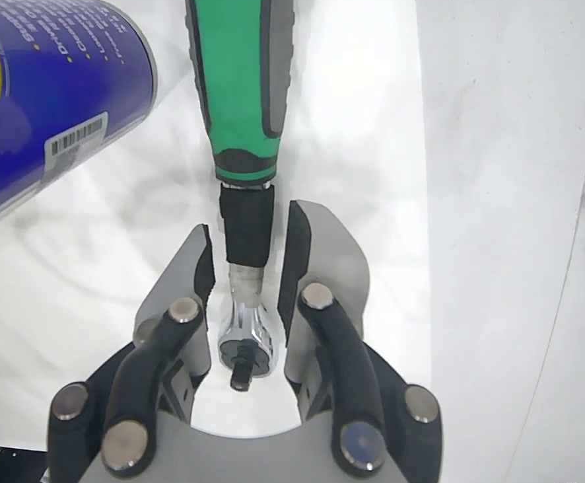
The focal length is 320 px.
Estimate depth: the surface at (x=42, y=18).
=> around 0.058 m
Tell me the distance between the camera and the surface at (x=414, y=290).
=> around 0.160 m
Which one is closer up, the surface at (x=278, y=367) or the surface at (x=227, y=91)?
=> the surface at (x=227, y=91)
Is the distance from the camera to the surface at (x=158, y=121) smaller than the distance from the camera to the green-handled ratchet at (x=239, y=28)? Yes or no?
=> no
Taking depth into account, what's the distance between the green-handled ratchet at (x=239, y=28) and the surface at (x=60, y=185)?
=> around 0.118 m
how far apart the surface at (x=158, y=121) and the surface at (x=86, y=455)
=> around 0.102 m
